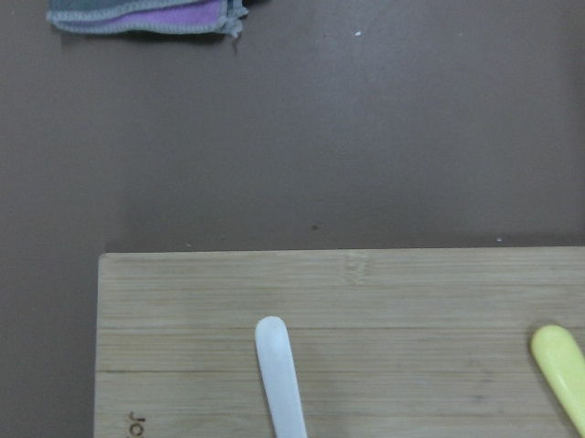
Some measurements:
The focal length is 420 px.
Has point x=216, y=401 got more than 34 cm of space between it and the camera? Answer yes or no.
No
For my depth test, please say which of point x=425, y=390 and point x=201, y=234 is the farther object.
Point x=201, y=234
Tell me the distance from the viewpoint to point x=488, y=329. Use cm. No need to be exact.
24 cm
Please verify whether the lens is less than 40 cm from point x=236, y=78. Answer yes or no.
Yes
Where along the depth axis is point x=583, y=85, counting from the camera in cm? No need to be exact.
27 cm
